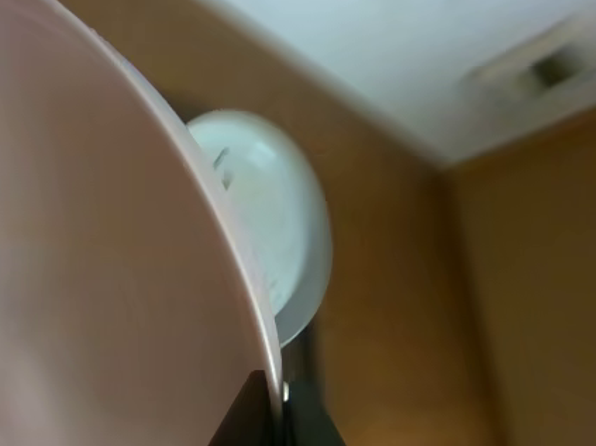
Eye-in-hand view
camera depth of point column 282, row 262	40.8 centimetres
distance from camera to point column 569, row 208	69.1 centimetres
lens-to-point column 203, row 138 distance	35.6 centimetres
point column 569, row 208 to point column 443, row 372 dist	31.5 centimetres
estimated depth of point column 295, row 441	6.5 centimetres
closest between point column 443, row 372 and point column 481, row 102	Point column 443, row 372
